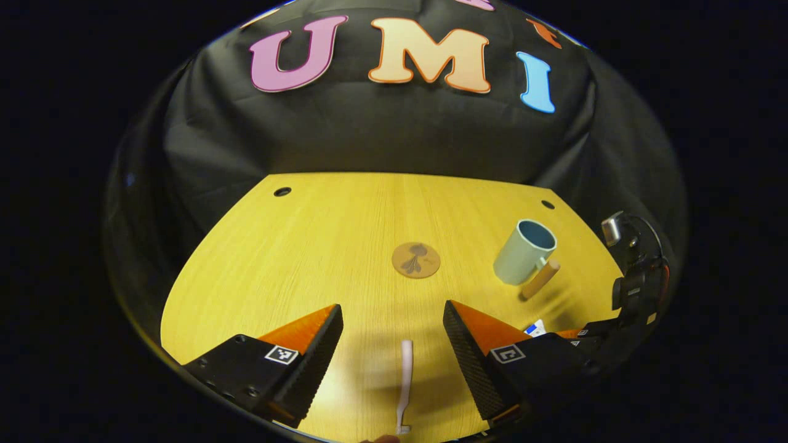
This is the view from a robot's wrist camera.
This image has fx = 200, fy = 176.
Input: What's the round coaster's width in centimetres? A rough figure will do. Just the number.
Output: 7
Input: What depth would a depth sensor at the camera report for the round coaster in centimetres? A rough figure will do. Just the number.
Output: 30
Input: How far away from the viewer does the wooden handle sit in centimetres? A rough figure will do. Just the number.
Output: 21
